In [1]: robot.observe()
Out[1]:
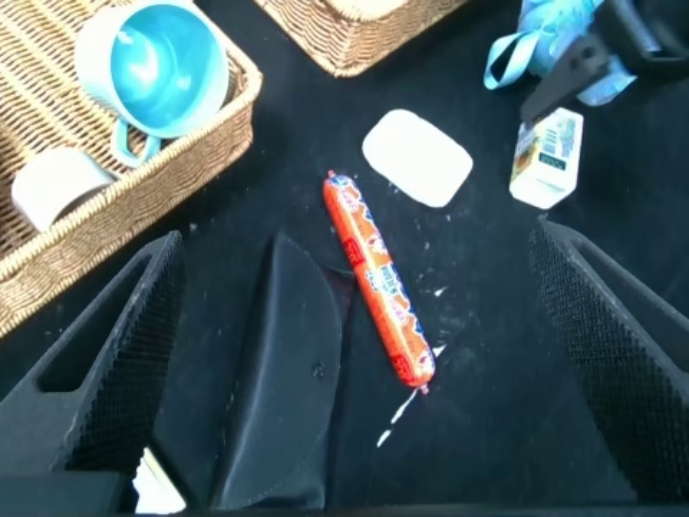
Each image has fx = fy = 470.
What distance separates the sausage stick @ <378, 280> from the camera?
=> 32.7 centimetres.
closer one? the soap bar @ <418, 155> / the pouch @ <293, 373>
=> The pouch.
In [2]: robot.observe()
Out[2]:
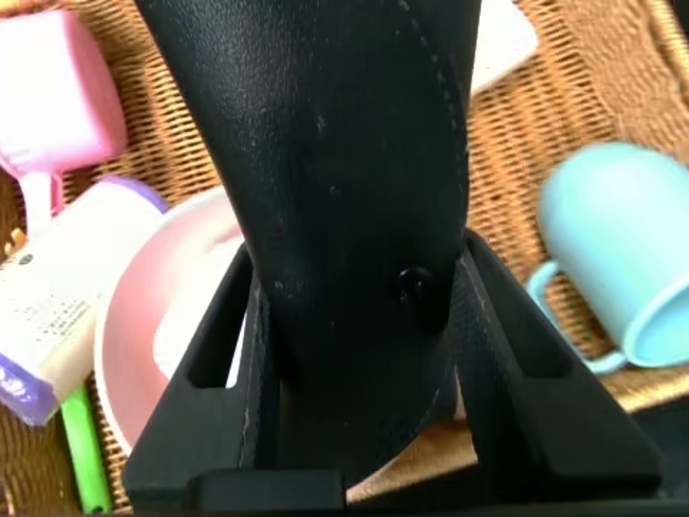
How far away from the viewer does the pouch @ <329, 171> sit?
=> 8.3 centimetres.
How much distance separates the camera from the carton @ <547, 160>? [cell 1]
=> 38.4 centimetres.
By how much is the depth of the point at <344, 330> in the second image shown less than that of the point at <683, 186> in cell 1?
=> 36.6 centimetres.
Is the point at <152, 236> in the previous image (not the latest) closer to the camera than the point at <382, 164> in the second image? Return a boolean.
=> False
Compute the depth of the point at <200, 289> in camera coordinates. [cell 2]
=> 22.1 centimetres.
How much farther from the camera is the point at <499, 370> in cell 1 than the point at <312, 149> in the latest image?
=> 26.9 centimetres.
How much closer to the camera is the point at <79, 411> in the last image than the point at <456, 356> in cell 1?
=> 9.2 centimetres.
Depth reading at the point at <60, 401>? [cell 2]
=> 19.2 centimetres.
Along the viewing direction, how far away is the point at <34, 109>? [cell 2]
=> 21.0 centimetres.
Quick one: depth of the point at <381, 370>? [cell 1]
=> 32.9 centimetres.
